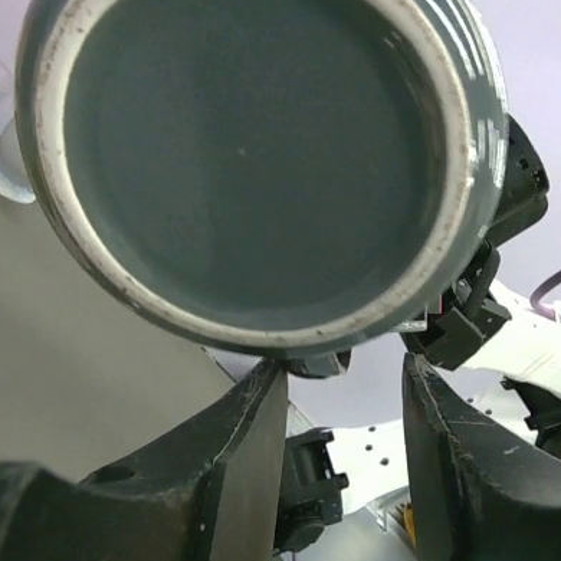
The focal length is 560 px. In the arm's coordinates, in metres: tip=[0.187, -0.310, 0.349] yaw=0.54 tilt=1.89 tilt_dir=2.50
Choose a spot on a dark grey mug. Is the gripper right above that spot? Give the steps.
Dark grey mug: at (263, 133)
Going straight down, the gripper lands: left of the picture
Error right in the picture ≈ -0.057 m (as if seen from straight overhead; perspective puts the point's pixel right of the landing spot)
Error up in the picture ≈ -0.036 m
Picture right, in the arm's axes = (cos(yaw), sin(yaw)) = (cos(0.54), sin(0.54)) = (0.858, 0.514)
Picture up, in the arm's axes = (-sin(yaw), cos(yaw)) = (-0.514, 0.858)
Move = error right × picture right + error up × picture up = -0.057 × (0.858, 0.514) + (-0.036) × (-0.514, 0.858) = (-0.030, -0.060) m
Target = tip + move = (0.187, -0.310) + (-0.030, -0.060) = (0.157, -0.370) m
Distance to move = √((-0.030)² + (-0.060)²) = 0.067 m
Lined up (within 0.02 m)? 0.067 ≥ 0.02, so no
